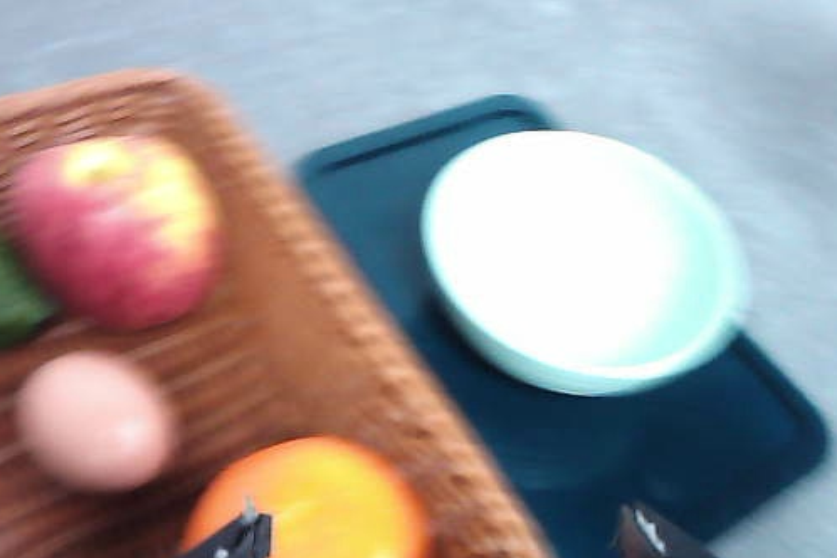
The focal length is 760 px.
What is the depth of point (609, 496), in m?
0.340
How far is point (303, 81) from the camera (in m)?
0.450
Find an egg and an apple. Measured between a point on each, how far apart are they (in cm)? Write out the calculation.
Egg: pixel (96, 422), depth ≈ 26.7 cm
Apple: pixel (118, 222), depth ≈ 28.0 cm
Gap in the image plane ≈ 7.2 cm
Depth gap = 28.0 − 26.7 = 1.3 cm
Straight-line distance = √(gap in the image plane² + depth gap²) = √(7.2² + 1.3²) = 7.3 cm
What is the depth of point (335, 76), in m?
0.458
